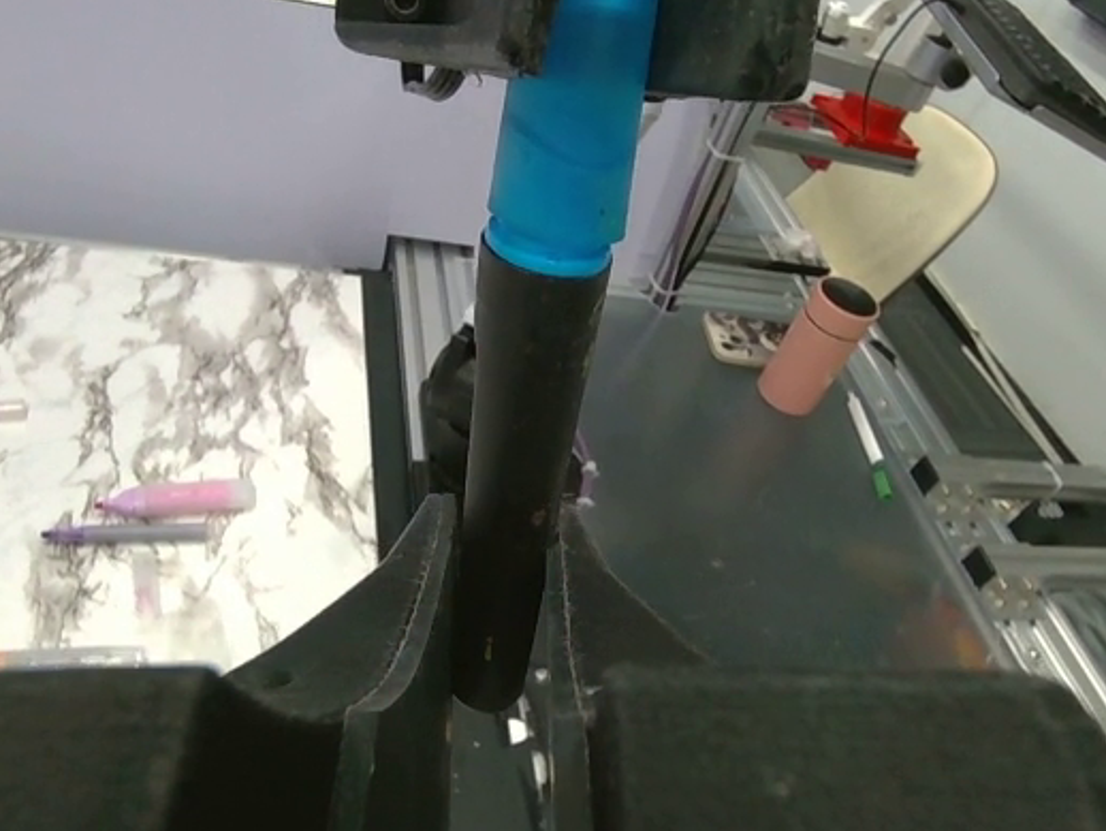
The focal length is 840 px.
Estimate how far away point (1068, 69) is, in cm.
66.8
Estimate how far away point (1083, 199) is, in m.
2.383
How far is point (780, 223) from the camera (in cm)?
115.9
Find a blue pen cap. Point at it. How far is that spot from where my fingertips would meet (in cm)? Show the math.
Where the fingertips would meet: at (512, 519), depth ~ 14.9 cm
Blue pen cap: at (573, 116), depth ~ 8.7 cm
Forward = object depth - fingertip depth = 8.7 - 14.9 = -6.2 cm
Right of the fingertips ~ 0.9 cm
Down from the fingertips ~ -5.0 cm
Distance = sqrt(forward**2 + right**2 + down**2) = sqrt((-6.2)**2 + 0.9**2 + (-5.0)**2) = 8.0 cm
